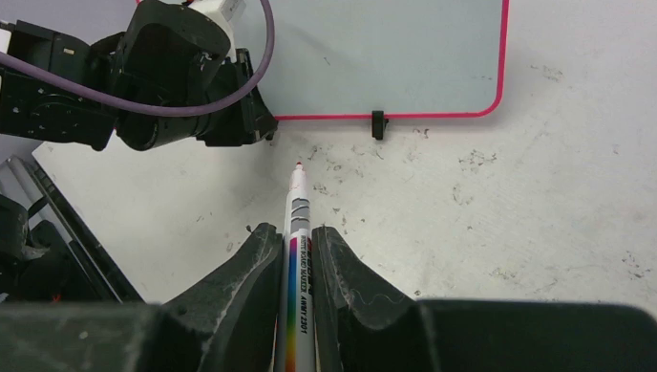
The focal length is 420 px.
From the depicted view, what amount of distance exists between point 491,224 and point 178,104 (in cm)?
30.8

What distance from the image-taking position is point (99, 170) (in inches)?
23.11

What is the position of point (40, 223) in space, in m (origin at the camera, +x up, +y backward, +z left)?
(-0.052, -0.552, 0.402)

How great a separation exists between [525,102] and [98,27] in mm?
647

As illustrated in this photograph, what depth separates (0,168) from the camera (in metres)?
0.639

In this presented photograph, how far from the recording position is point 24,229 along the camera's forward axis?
0.428 meters

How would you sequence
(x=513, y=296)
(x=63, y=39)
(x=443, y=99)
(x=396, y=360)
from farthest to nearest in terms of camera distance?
(x=443, y=99) → (x=513, y=296) → (x=63, y=39) → (x=396, y=360)

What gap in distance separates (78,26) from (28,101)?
437 mm

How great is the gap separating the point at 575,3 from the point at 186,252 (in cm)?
56.7

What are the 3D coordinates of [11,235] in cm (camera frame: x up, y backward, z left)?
(-5.2, -40.8, 32.9)

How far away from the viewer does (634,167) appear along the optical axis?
405mm

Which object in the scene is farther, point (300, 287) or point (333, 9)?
point (333, 9)

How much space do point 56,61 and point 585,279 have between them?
0.463 meters

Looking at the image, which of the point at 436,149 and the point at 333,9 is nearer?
the point at 333,9

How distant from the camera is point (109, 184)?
1.861 feet

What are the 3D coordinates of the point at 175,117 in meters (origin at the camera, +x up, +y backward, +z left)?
(0.055, -0.321, 0.122)

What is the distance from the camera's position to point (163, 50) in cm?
29.5

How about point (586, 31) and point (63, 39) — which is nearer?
point (63, 39)

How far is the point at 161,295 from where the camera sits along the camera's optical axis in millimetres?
454

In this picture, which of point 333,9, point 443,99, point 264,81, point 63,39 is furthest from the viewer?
point 264,81

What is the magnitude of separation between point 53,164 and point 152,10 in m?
0.465

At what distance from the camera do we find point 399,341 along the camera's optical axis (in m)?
0.037

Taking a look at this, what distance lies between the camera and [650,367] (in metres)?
0.031
